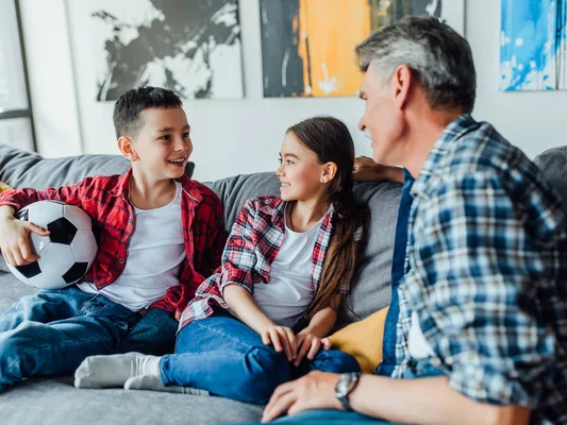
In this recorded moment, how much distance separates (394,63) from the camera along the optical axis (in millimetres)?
1123

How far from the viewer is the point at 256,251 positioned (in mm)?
1708

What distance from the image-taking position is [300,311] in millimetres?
1713

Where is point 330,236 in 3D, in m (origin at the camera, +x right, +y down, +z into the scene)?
(0.14, 0.07, 1.71)

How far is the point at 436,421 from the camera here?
956 millimetres

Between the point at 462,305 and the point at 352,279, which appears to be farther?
the point at 352,279

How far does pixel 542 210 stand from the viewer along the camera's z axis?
921mm

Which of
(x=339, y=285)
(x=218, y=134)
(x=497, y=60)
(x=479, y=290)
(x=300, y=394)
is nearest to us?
(x=479, y=290)

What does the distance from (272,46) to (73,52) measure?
5.04 feet

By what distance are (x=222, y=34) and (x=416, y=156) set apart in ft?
8.51

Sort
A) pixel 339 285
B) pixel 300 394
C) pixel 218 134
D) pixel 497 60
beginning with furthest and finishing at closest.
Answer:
1. pixel 218 134
2. pixel 497 60
3. pixel 339 285
4. pixel 300 394

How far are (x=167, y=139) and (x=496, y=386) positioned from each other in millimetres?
1338

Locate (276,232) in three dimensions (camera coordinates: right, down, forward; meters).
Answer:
(-0.02, 0.06, 1.74)

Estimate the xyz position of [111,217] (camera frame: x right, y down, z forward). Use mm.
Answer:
(-561, 16, 1901)

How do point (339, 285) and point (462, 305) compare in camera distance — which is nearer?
point (462, 305)

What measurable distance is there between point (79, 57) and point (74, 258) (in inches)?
104

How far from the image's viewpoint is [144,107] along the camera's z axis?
191 centimetres

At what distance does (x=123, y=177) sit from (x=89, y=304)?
43 centimetres

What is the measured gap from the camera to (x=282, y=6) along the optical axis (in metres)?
3.27

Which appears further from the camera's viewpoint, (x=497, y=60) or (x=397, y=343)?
(x=497, y=60)

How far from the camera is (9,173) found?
259 cm

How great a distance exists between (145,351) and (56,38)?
3.05 meters

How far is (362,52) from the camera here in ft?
3.92
